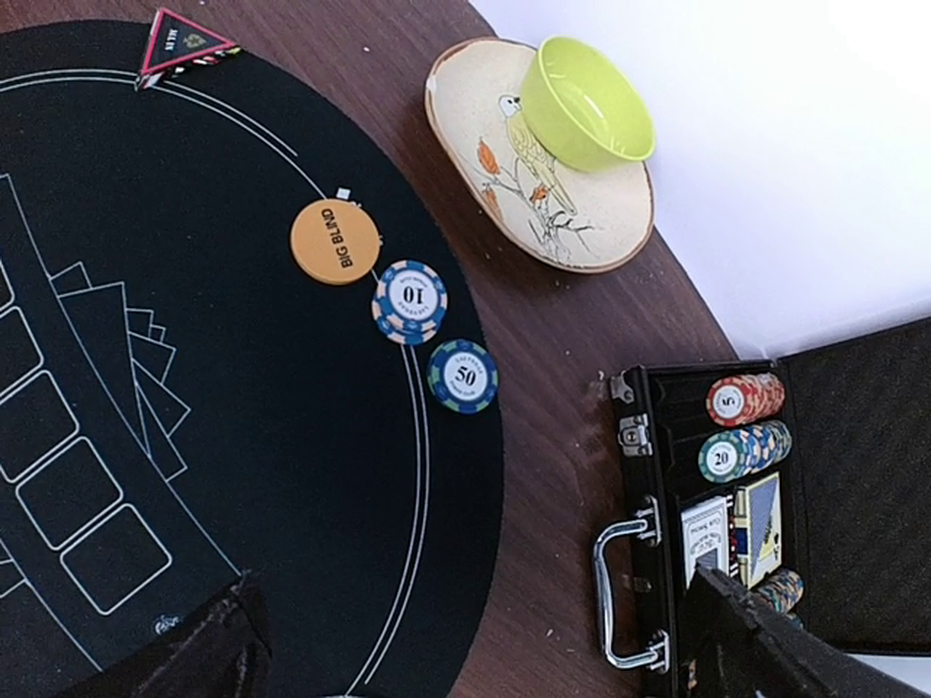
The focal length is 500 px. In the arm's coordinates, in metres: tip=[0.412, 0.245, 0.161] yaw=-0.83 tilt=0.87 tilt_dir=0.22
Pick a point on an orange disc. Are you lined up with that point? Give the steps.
Orange disc: at (335, 242)
Spot straight below the gripper: (323, 547)
Gap right in the picture ~ -0.005 m (measured in the arm's xy plane; from this camera angle, the point appears right of the landing spot)
Gap up in the picture ~ 0.153 m
Picture right, in the arm's axes = (cos(yaw), sin(yaw)) = (cos(-0.83), sin(-0.83)) = (0.675, -0.738)
Picture up, in the arm's axes = (-sin(yaw), cos(yaw)) = (0.738, 0.675)
Move = gap right * picture right + gap up * picture up = -0.005 * (0.675, -0.738) + 0.153 * (0.738, 0.675) = (0.110, 0.107) m
Goal = tip + move = (0.412, 0.245) + (0.110, 0.107) = (0.522, 0.352) m
Length of the move = sqrt(0.110**2 + 0.107**2) = 0.153 m
Lined up (within 0.02 m)? 0.153 >= 0.02, so no
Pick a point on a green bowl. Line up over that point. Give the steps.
Green bowl: at (586, 102)
Spot straight below the gripper: (323, 547)
Gap right in the picture ~ 0.166 m
Gap up in the picture ~ 0.315 m
Picture right, in the arm's axes = (cos(yaw), sin(yaw)) = (cos(-0.83), sin(-0.83)) = (0.675, -0.738)
Picture up, in the arm's axes = (-sin(yaw), cos(yaw)) = (0.738, 0.675)
Move = gap right * picture right + gap up * picture up = 0.166 * (0.675, -0.738) + 0.315 * (0.738, 0.675) = (0.345, 0.090) m
Goal = tip + move = (0.412, 0.245) + (0.345, 0.090) = (0.757, 0.335) m
Length of the move = sqrt(0.345**2 + 0.090**2) = 0.357 m
Lined up before the move (within 0.02 m)? 0.357 >= 0.02, so no
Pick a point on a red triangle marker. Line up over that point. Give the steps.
Red triangle marker: at (181, 39)
Spot straight below the gripper: (323, 547)
Gap right in the picture ~ -0.125 m
Gap up in the picture ~ 0.263 m
Picture right, in the arm's axes = (cos(yaw), sin(yaw)) = (cos(-0.83), sin(-0.83)) = (0.675, -0.738)
Picture up, in the arm's axes = (-sin(yaw), cos(yaw)) = (0.738, 0.675)
Move = gap right * picture right + gap up * picture up = -0.125 * (0.675, -0.738) + 0.263 * (0.738, 0.675) = (0.110, 0.270) m
Goal = tip + move = (0.412, 0.245) + (0.110, 0.270) = (0.522, 0.515) m
Length of the move = sqrt(0.110**2 + 0.270**2) = 0.292 m
Lined up before the move (within 0.02 m)? 0.292 >= 0.02, so no
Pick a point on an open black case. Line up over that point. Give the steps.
Open black case: at (815, 436)
Spot straight below the gripper: (323, 547)
Gap right in the picture ~ 0.409 m
Gap up in the picture ~ 0.054 m
Picture right, in the arm's axes = (cos(yaw), sin(yaw)) = (cos(-0.83), sin(-0.83)) = (0.675, -0.738)
Picture up, in the arm's axes = (-sin(yaw), cos(yaw)) = (0.738, 0.675)
Move = gap right * picture right + gap up * picture up = 0.409 * (0.675, -0.738) + 0.054 * (0.738, 0.675) = (0.316, -0.265) m
Goal = tip + move = (0.412, 0.245) + (0.316, -0.265) = (0.728, -0.020) m
Length of the move = sqrt(0.316**2 + (-0.265)**2) = 0.412 m
Lined up before the move (within 0.02 m)? 0.412 >= 0.02, so no
